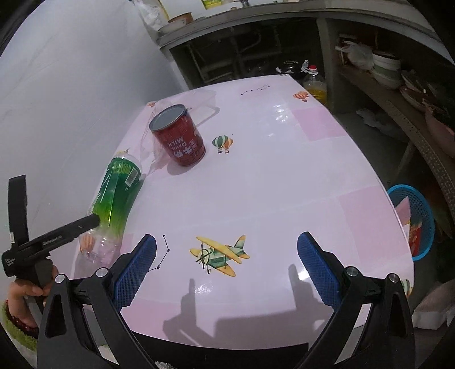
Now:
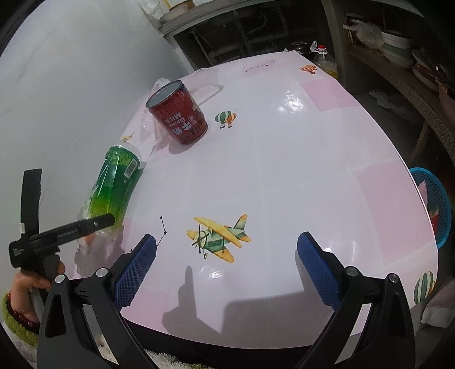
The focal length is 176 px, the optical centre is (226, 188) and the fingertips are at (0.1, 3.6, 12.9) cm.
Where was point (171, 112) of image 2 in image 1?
[174, 137]
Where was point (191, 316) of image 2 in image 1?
[191, 324]
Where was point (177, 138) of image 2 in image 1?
[177, 160]
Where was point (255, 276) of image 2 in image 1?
[253, 287]
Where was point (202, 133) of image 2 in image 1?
[200, 157]
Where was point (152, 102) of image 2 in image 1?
[156, 125]
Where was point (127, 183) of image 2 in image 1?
[127, 192]
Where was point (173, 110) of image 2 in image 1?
[176, 135]
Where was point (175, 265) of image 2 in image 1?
[178, 278]
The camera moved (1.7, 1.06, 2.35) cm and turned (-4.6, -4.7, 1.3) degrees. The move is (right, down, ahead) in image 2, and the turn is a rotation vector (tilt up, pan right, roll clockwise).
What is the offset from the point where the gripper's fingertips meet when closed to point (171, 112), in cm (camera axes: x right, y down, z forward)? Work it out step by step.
In image 1: (174, 137)
Lens distortion: too large to triangulate
Depth ≈ 22.2 cm
Right of the camera ≈ -7.7 cm
Down from the camera ≈ -10.7 cm
From the fingertips = (right, down, depth) - fingertips = (-7.7, -10.7, 22.2) - (0.1, 3.6, 12.9) = (-7.8, -14.3, 9.3) cm
Between the fingers? no
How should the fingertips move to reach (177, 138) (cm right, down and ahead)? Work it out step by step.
In image 1: (177, 160)
Lens distortion: small
Without the rotation = (177, 160) rotated by (4.6, 4.7, -1.3) degrees = (191, 147)
Shift in x = 191 - 177 = 14 px
Pixels from centre = 191 - 226 = -35 px
Depth = (focal length × move right - pixels from centre × move ahead) / shift = (176 × 1.7 - (-35) × 2.35) / 14 = (299.2 - (-82.25)) / 14 = 381.45 / 14 = 27.2 cm
Right of the camera ≈ -7.9 cm
Down from the camera ≈ -8.2 cm
From the fingertips = (right, down, depth) - fingertips = (-7.9, -8.2, 27.2) - (0.1, 3.6, 12.9) = (-8.0, -11.8, 14.3) cm
Between the fingers? no
